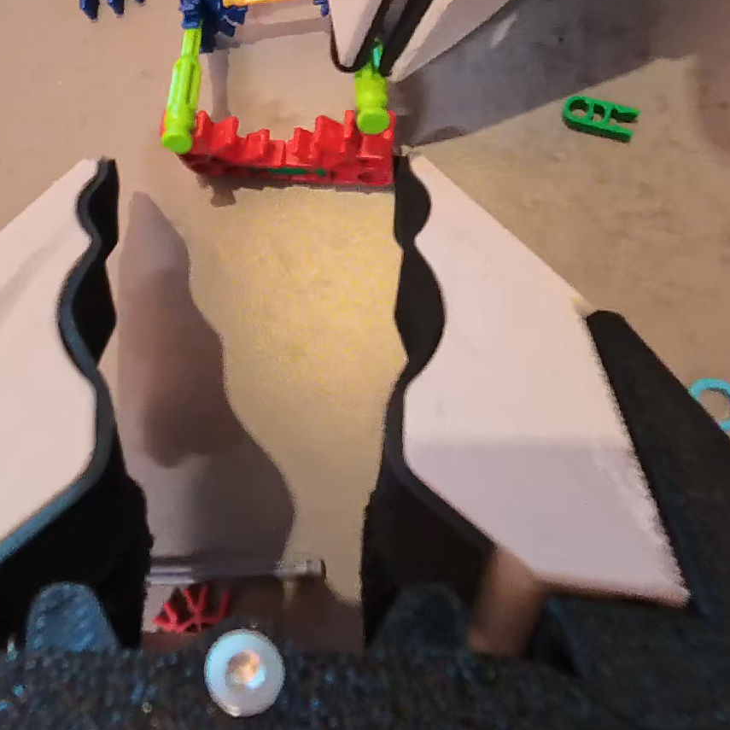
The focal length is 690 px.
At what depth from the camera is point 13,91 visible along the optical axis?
157 millimetres

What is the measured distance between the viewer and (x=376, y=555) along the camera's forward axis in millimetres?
146

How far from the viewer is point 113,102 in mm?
155

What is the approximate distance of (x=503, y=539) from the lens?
0.235ft

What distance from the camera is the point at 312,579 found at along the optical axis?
0.148 metres

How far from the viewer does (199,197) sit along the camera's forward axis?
0.500ft

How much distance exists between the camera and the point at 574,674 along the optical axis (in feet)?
0.212

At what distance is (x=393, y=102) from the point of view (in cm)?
15.1

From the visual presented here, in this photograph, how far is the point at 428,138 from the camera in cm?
15.0

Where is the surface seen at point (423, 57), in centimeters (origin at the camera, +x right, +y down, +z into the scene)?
(1.0, -5.9, 12.3)
